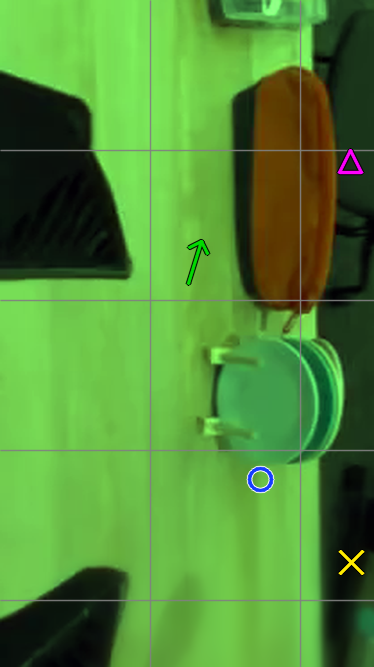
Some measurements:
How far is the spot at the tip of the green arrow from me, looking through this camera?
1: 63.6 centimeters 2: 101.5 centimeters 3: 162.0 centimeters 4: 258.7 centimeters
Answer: 1: 63.6 centimeters
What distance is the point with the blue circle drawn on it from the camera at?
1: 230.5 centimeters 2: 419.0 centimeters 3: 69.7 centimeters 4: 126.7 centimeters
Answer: 3: 69.7 centimeters
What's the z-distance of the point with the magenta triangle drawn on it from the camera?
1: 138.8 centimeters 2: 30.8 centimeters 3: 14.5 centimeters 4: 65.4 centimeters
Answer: 1: 138.8 centimeters
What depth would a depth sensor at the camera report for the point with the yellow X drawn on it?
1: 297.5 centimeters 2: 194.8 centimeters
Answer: 2: 194.8 centimeters
